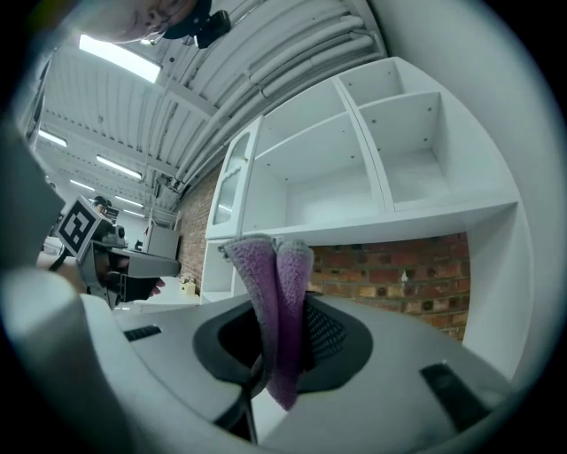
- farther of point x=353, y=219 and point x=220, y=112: Point x=220, y=112.
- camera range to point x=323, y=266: 22 inches.
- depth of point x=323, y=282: 21 inches.
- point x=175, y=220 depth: 104 inches.
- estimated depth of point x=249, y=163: 20 inches.
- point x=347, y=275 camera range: 19 inches.
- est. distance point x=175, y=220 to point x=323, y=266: 136 inches.
